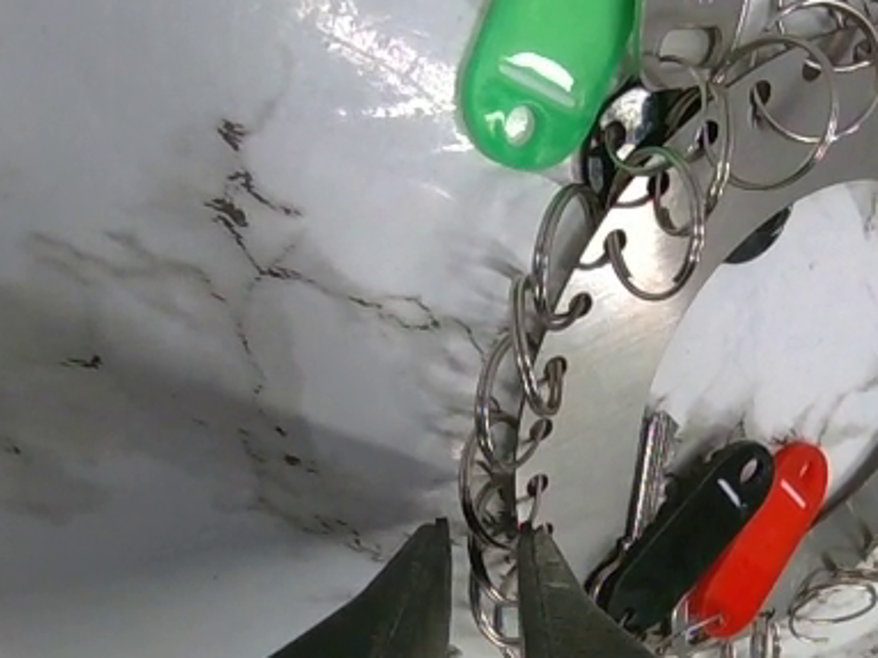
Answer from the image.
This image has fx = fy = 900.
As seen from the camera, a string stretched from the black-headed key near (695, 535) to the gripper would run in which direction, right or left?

left

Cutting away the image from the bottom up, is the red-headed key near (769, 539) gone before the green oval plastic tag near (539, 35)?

yes

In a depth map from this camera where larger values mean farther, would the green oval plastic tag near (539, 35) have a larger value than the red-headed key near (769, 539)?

no

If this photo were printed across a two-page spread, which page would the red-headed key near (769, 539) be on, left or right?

right

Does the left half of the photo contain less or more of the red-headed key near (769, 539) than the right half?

less

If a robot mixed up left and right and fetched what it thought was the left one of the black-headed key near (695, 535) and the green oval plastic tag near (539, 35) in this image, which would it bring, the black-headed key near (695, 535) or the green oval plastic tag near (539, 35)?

the black-headed key

